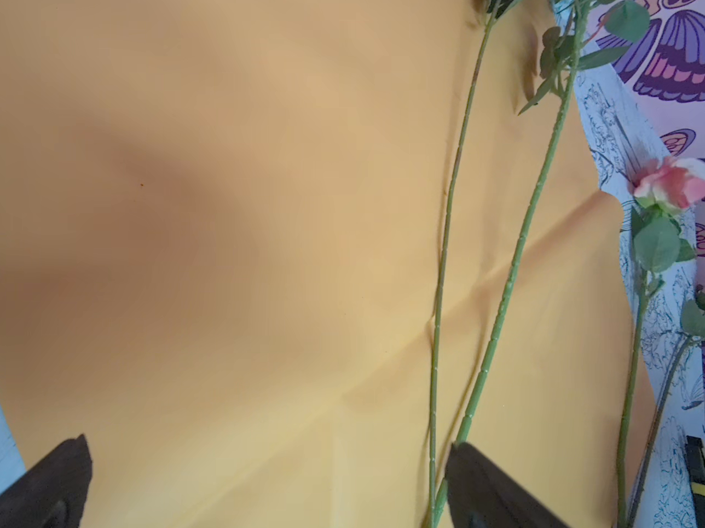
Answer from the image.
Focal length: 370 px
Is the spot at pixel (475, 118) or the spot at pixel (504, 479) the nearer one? The spot at pixel (504, 479)
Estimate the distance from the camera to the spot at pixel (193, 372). About 15.2 centimetres
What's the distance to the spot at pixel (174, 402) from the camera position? About 14.5 centimetres
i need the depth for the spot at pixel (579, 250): About 44.2 centimetres
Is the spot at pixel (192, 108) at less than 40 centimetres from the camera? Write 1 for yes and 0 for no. 1
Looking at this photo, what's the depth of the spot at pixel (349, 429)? About 21.0 centimetres
